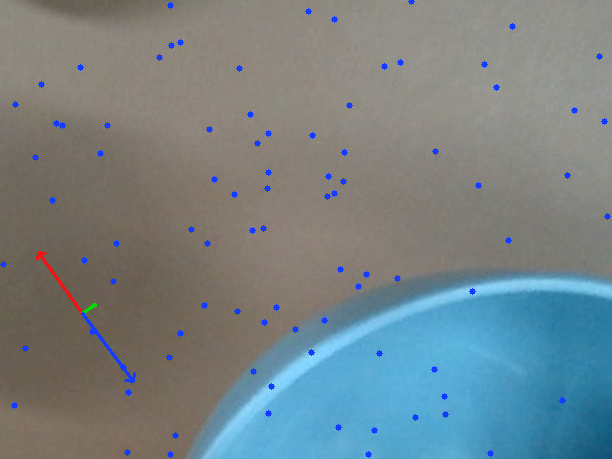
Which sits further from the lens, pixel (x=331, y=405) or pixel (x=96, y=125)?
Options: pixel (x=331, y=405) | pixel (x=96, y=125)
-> pixel (x=96, y=125)
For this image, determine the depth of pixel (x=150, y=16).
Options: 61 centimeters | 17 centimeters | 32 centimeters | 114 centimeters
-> 32 centimeters
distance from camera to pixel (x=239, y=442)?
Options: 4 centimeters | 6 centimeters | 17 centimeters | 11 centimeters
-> 17 centimeters
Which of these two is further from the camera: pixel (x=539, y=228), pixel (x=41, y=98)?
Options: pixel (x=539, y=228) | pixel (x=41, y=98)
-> pixel (x=539, y=228)
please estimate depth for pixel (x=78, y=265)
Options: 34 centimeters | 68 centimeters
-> 34 centimeters
